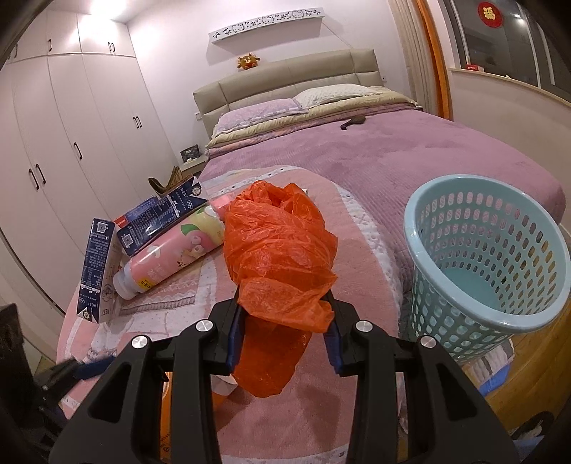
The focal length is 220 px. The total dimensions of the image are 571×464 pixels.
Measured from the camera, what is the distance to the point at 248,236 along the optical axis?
106 mm

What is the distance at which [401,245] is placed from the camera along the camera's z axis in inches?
16.61

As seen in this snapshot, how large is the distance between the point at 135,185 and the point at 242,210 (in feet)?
5.909

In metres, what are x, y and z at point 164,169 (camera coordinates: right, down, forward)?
(-1.228, -0.639, 1.932)

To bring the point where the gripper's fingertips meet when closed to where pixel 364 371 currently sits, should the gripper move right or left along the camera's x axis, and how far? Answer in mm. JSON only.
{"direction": "right", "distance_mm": 24}

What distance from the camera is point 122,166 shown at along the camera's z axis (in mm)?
1298

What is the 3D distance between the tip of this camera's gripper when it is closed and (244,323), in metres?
0.043

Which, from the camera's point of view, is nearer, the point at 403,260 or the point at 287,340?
the point at 287,340

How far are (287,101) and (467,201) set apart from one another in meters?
1.640

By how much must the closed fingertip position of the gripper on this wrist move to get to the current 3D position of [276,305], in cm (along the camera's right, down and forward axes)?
(-0.5, -0.9, -4.9)

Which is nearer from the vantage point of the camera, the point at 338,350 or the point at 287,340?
the point at 338,350

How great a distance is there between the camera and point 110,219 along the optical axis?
3.652 feet

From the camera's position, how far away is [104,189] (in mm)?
1085

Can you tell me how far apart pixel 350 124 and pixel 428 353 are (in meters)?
1.466

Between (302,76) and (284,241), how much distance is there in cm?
220.9

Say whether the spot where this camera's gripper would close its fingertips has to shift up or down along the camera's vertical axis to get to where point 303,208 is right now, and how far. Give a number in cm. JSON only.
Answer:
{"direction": "up", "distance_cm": 5.0}

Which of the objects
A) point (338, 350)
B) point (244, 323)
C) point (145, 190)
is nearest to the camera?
point (338, 350)

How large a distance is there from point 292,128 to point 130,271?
4.794 feet

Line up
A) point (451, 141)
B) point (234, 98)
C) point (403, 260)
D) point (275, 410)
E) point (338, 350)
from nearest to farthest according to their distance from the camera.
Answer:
1. point (338, 350)
2. point (275, 410)
3. point (403, 260)
4. point (451, 141)
5. point (234, 98)

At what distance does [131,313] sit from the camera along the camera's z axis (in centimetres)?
22.1

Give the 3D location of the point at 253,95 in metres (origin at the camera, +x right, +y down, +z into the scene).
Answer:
(-0.298, -1.298, 1.788)

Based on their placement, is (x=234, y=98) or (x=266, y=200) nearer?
(x=266, y=200)

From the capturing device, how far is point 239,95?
1.774 metres

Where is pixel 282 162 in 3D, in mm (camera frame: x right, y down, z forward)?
(-13, -323, 989)

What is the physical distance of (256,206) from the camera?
117 mm

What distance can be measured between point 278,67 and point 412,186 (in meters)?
1.850

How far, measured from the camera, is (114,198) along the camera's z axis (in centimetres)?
118.0
